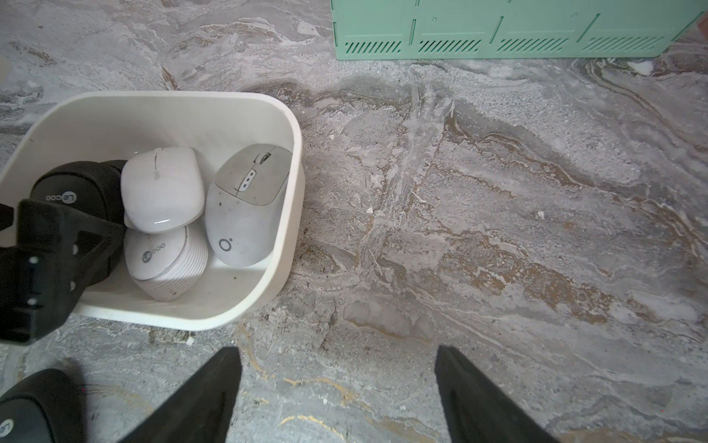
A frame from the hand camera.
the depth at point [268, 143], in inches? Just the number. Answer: 9.5
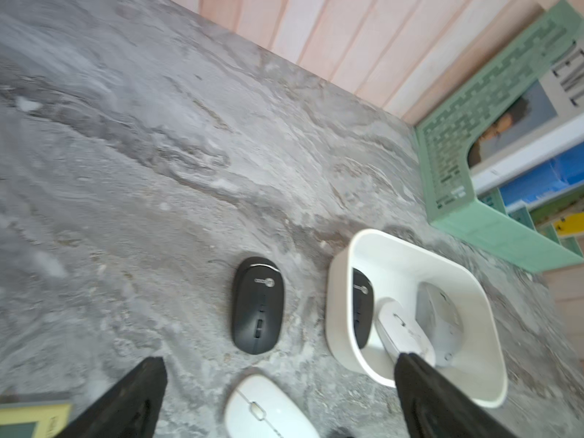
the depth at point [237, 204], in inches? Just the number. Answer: 12.6
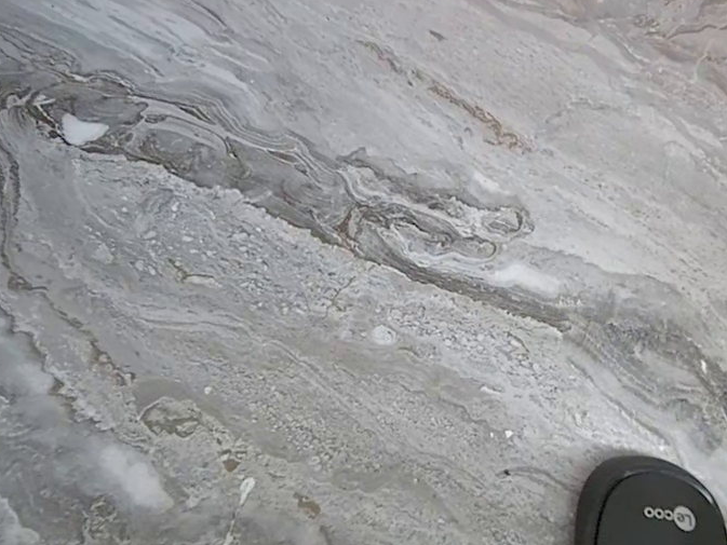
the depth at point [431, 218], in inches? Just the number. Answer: 14.7
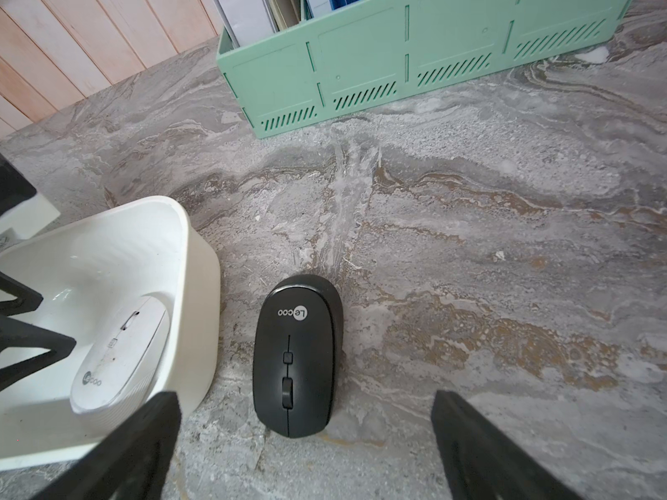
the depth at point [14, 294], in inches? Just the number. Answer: 7.7
